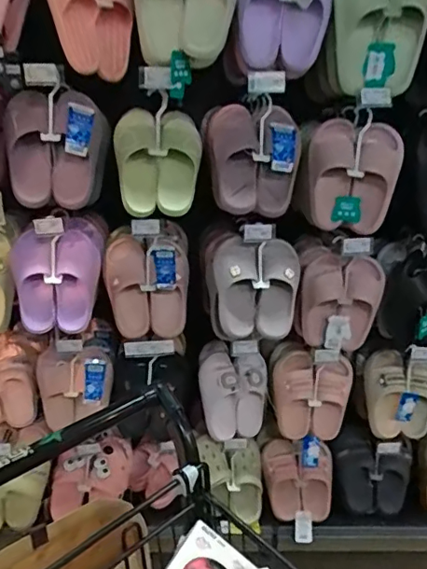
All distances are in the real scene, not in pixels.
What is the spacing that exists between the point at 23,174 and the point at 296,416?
1052mm

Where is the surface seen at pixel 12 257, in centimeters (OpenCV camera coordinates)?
(-51.4, -6.6, 133.2)

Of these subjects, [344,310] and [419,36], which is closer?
[419,36]

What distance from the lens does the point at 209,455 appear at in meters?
1.633

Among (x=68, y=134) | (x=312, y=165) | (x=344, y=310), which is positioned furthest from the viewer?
(x=344, y=310)

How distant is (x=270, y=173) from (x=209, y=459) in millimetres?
909

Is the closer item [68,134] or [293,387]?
[68,134]

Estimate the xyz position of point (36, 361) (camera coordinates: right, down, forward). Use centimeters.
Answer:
(-55.6, 24.3, 161.5)

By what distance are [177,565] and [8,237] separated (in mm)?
1071

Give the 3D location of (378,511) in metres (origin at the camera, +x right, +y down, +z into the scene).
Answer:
(0.559, 0.770, 1.719)

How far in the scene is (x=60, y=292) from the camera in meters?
1.328

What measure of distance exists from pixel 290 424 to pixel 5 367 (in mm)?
918

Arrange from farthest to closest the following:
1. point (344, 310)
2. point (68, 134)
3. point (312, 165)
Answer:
point (344, 310), point (312, 165), point (68, 134)

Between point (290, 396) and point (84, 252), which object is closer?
point (84, 252)

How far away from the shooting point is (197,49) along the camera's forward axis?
3.940 ft

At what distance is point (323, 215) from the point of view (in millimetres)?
1420

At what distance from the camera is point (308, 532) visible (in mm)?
1628

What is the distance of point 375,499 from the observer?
171.8 centimetres

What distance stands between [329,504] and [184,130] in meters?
1.253

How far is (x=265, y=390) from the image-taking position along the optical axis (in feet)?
5.241

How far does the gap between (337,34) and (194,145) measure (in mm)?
416

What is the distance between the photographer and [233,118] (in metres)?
1.384

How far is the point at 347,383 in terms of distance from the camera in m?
1.588
